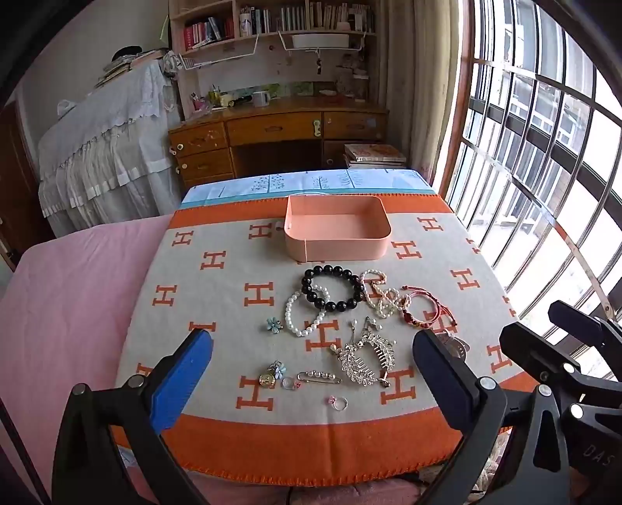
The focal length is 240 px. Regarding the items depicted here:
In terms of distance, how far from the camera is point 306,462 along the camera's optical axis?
0.20 m

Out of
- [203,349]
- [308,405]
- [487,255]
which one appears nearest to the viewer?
[203,349]

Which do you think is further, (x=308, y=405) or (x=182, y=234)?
(x=182, y=234)

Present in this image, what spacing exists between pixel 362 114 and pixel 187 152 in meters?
0.96

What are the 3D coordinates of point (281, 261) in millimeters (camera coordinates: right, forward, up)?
(-47, 401, 3)

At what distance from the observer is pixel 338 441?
212 millimetres

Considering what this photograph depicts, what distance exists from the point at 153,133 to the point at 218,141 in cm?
42.8

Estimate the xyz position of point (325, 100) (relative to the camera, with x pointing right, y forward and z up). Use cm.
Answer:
(9.4, 115.7, 94.8)

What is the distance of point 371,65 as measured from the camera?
1060 millimetres

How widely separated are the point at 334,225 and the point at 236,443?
0.40 m

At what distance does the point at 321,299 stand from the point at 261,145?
1.41 m

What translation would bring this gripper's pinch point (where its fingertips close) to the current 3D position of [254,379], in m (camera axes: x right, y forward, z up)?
(-0.069, 0.138, -0.110)

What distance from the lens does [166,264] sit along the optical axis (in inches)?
16.07

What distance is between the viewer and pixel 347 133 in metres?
1.09

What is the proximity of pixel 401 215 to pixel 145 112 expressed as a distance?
1419 mm

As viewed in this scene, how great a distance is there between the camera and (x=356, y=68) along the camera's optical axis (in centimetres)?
112.3

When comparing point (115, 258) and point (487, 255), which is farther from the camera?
point (487, 255)

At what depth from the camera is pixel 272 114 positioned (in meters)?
1.01

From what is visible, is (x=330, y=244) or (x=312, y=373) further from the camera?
(x=330, y=244)

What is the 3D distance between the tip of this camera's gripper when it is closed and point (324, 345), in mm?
183

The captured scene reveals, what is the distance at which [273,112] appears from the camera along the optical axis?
1.00m

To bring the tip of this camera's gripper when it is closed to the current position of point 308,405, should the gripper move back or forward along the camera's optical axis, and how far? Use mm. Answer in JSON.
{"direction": "forward", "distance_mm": 115}

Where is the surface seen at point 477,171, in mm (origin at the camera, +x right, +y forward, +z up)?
(698, 759, 383)

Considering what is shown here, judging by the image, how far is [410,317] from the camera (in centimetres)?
30.6

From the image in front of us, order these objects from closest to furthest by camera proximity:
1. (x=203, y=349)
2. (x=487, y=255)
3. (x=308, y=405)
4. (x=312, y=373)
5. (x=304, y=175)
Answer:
1. (x=203, y=349)
2. (x=308, y=405)
3. (x=312, y=373)
4. (x=304, y=175)
5. (x=487, y=255)

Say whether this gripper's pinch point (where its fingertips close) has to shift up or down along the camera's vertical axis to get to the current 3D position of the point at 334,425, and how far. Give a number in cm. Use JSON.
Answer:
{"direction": "down", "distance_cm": 15.0}

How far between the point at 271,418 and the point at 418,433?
176mm
